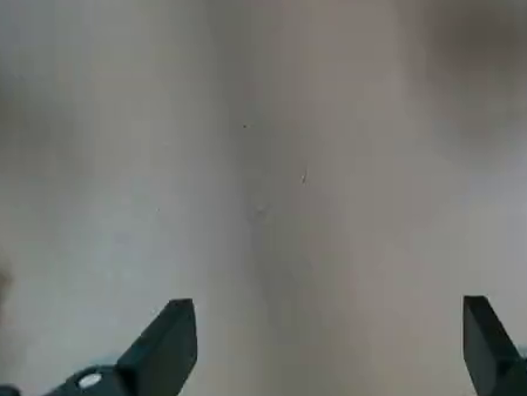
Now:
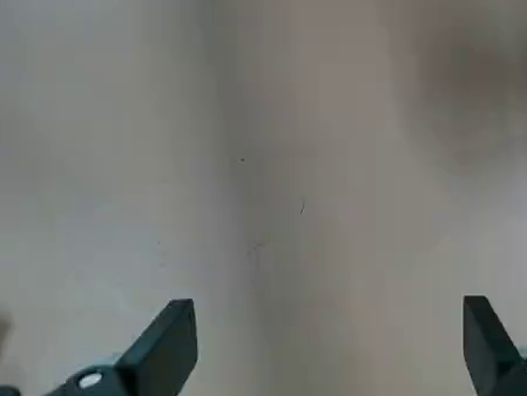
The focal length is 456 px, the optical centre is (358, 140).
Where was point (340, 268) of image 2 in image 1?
[341, 238]
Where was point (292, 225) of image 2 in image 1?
[293, 194]
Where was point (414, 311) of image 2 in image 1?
[415, 283]
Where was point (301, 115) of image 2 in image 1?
[304, 82]
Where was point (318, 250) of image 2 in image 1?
[319, 220]
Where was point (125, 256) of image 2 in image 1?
[123, 222]
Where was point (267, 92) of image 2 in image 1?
[269, 57]
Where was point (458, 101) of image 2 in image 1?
[465, 71]
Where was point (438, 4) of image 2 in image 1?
out of view
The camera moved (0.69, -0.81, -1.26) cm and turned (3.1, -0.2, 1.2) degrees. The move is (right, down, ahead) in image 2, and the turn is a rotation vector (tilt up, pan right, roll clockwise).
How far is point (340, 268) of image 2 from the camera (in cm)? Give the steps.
Match in image 1: (341, 238)
Lens distortion: small
With the camera's turn undone = (341, 238) rotated by (-3.1, 0.2, -1.2) degrees = (345, 264)
Disparity in x = 345 − 340 = 5 px, too small to triangulate
Estimated depth ≈ 58.8 cm
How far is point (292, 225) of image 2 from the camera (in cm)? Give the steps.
Match in image 1: (293, 194)
Lens distortion: small
With the camera's turn undone = (293, 194) rotated by (-3.1, 0.2, -1.2) degrees = (296, 221)
Disparity in x = 296 − 292 = 4 px, too small to triangulate
Estimated depth ≈ 58.7 cm
